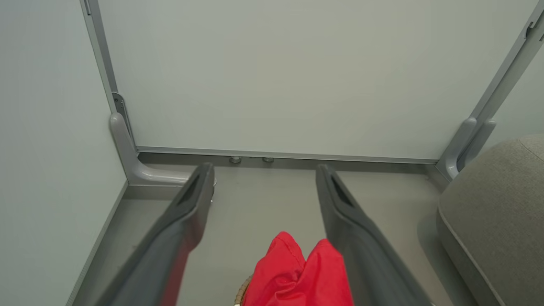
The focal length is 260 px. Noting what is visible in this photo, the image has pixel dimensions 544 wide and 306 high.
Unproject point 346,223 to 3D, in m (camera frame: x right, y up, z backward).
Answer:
(0.023, -0.022, -0.079)

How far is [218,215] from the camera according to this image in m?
0.651

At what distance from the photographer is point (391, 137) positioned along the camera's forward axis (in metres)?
0.771

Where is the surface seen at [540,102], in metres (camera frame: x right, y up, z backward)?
(0.787, 0.147, -0.747)

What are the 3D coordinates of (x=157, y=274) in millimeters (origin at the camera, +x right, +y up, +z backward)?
(-28, -30, -61)

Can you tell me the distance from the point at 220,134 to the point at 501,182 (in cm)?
61.6

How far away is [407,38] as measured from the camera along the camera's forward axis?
599 millimetres

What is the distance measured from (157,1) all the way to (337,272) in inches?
23.61

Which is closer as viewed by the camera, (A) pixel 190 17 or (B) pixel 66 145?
(B) pixel 66 145

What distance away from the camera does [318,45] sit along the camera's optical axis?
23.07 inches

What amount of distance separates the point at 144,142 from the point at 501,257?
0.828 m

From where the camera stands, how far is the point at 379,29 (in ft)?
1.902

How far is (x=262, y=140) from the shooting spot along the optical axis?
0.727 m

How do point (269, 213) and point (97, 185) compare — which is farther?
point (269, 213)

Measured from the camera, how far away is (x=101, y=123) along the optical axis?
464mm

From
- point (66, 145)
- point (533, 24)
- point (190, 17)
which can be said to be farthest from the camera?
point (533, 24)

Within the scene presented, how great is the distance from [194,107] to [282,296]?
480mm

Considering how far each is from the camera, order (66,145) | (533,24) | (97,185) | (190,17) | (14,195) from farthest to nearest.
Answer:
(533,24) → (190,17) → (97,185) → (66,145) → (14,195)

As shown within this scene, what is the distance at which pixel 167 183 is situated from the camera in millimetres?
607

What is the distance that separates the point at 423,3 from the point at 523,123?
1.814 ft

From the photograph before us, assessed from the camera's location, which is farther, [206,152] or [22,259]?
[206,152]

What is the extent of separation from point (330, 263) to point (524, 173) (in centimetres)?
37.5

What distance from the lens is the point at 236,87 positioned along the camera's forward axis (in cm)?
62.4
